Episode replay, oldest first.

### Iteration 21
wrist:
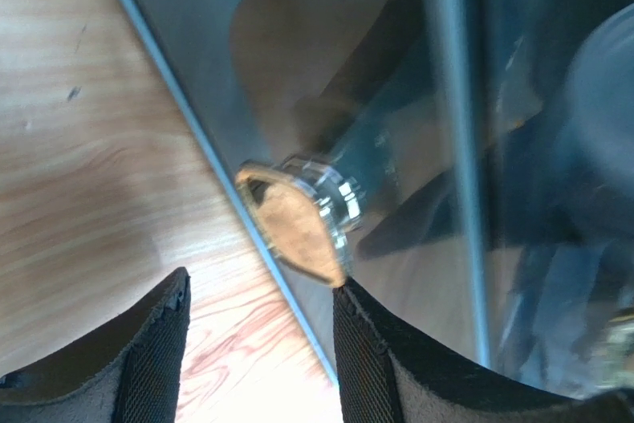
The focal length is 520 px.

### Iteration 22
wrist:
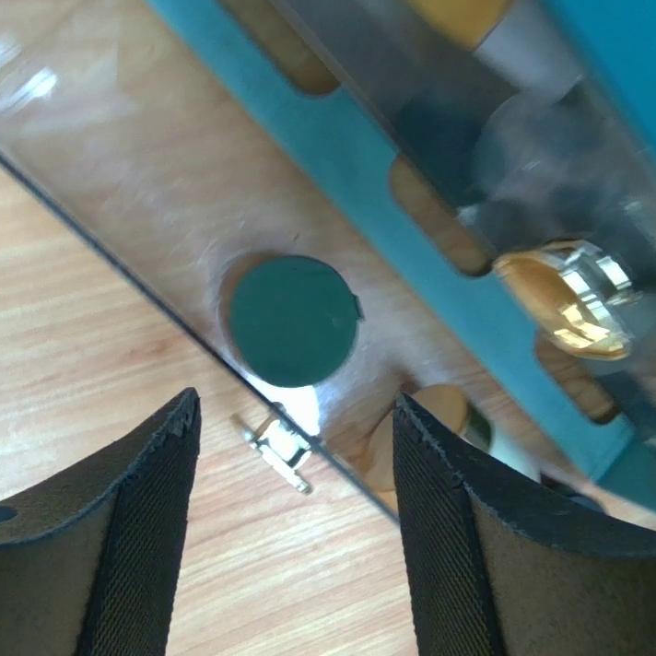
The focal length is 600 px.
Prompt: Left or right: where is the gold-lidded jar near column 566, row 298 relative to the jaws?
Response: right

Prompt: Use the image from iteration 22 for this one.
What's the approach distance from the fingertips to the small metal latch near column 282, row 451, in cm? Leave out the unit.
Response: 4

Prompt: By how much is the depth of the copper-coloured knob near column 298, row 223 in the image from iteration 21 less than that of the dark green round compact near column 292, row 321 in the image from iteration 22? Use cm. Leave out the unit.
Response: 14

